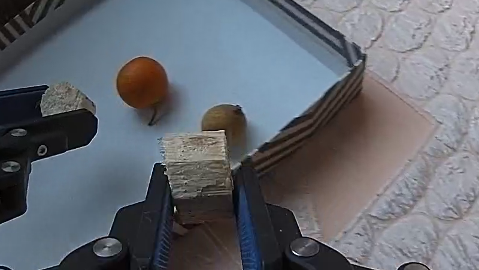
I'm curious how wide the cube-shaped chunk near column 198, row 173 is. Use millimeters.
Roughly 19 mm.

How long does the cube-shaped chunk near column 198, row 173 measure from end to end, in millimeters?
Roughly 29 mm.

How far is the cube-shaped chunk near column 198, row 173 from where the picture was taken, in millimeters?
Roughly 110 mm.

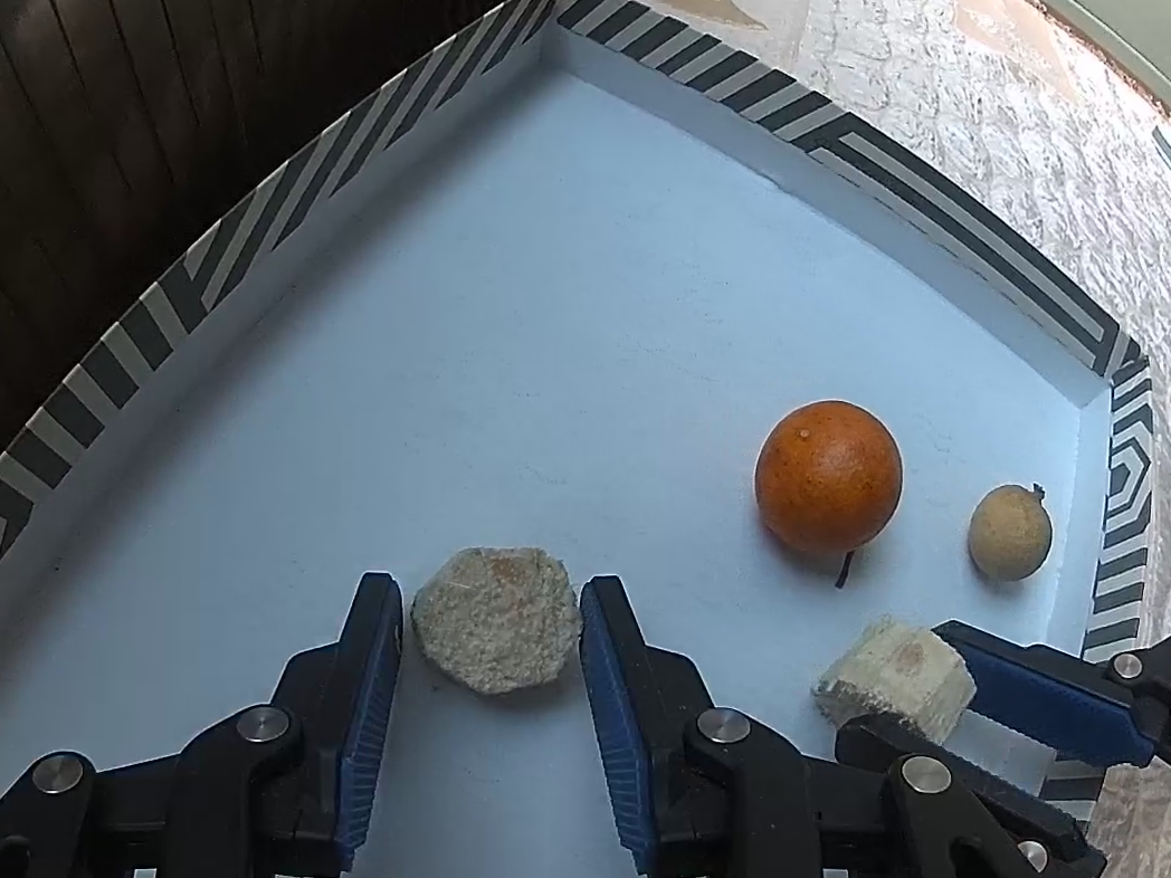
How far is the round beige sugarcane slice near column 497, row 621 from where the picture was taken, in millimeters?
Roughly 117 mm.

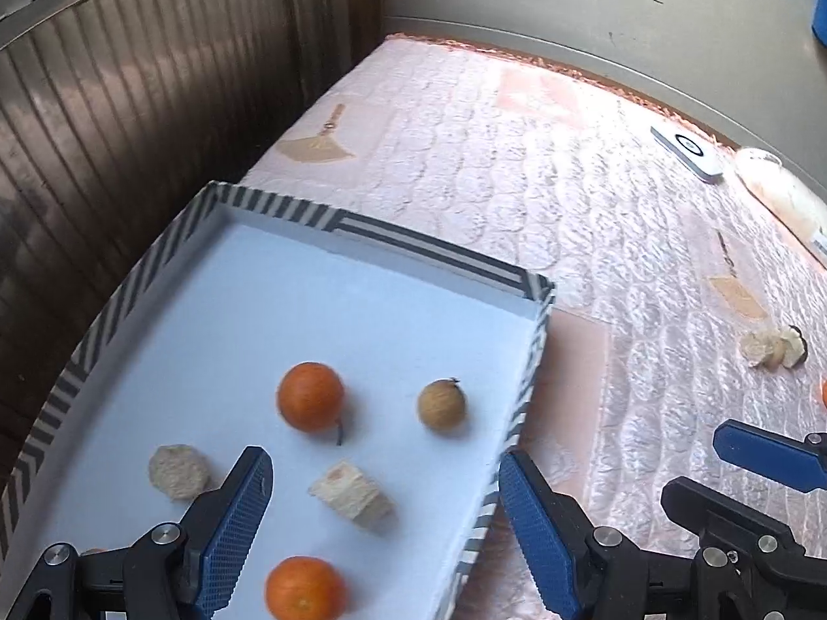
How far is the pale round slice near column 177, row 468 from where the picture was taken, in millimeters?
Roughly 166 mm.

